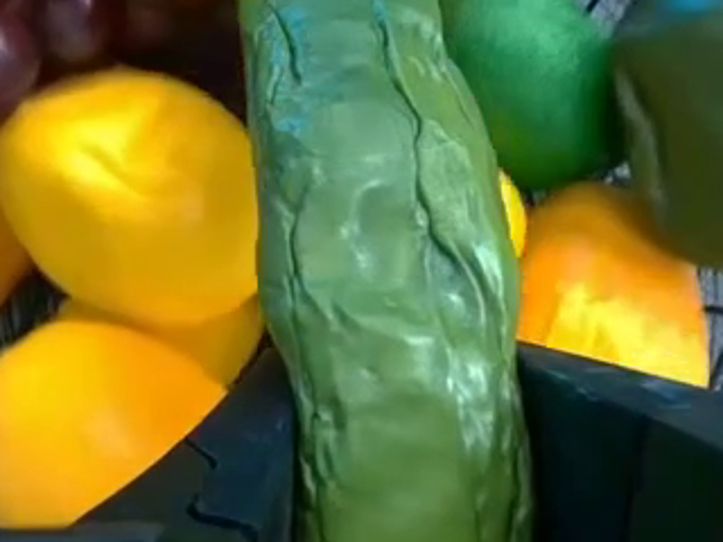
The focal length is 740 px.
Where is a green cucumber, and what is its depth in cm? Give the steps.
Location: (367, 181)
Endpoints: (259, 285), (516, 264)
Span in the image = sqrt((516 - 259)^2 + (285 - 264)^2) = 258 px
Physical span ≈ 3.2 cm
Distance from the camera = focal length * physical span / span in the image = 740 * 3.2 / 258 = 9.2 cm
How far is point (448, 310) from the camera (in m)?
0.084
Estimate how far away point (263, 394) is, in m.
0.086
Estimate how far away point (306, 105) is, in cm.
9.6
